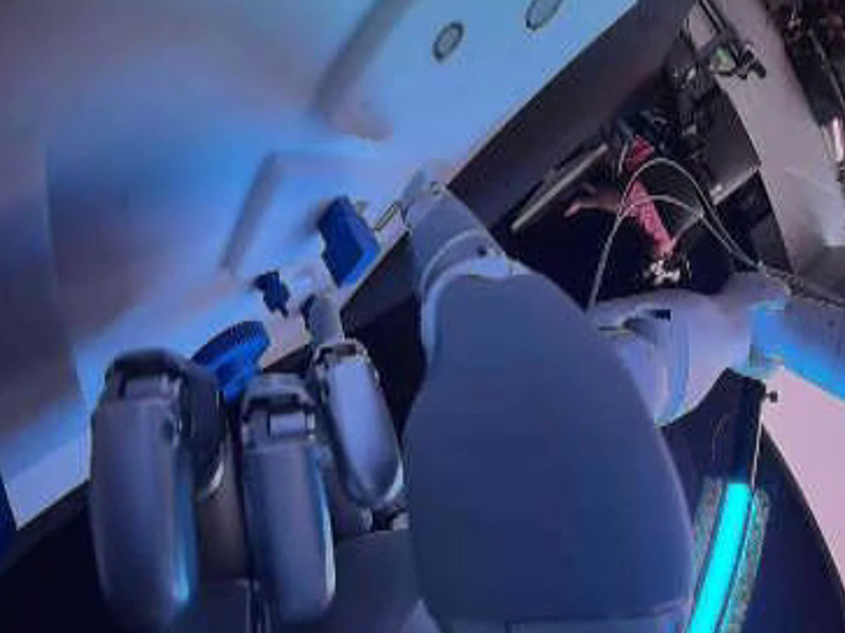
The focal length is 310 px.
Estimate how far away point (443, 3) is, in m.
0.071
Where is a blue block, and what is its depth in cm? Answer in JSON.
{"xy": [350, 245], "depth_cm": 12.6}
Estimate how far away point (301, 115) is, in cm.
8.3
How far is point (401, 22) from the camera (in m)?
0.070
